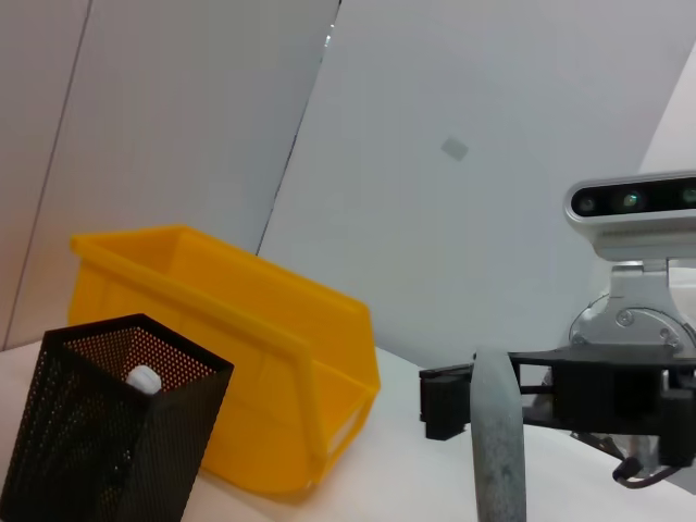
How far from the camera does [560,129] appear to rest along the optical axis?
775 mm

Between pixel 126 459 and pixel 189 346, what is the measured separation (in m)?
0.080

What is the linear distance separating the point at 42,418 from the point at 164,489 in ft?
0.241

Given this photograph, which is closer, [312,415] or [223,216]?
[312,415]

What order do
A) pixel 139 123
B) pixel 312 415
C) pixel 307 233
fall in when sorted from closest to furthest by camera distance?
pixel 312 415 → pixel 139 123 → pixel 307 233

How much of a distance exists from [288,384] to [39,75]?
263 millimetres

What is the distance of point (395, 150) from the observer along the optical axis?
32.72 inches

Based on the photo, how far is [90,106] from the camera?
49.9cm

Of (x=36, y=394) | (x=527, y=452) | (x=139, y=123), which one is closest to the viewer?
(x=36, y=394)

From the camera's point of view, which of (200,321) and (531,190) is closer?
(200,321)

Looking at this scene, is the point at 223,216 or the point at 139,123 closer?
the point at 139,123

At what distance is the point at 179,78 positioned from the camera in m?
0.586

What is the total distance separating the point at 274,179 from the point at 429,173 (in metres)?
0.199

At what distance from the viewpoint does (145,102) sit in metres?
0.555

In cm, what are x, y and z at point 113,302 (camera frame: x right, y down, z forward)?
(-15.4, 2.6, 45.1)

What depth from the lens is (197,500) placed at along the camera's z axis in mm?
426

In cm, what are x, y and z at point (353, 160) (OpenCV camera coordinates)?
(1.7, -13.3, 84.8)

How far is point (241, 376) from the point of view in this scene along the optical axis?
0.431 metres

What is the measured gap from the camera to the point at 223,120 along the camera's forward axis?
2.234ft

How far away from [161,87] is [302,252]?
0.361 m

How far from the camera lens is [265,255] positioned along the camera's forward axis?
0.900 metres

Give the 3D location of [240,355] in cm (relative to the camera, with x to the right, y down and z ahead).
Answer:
(-6.5, 5.9, 42.8)
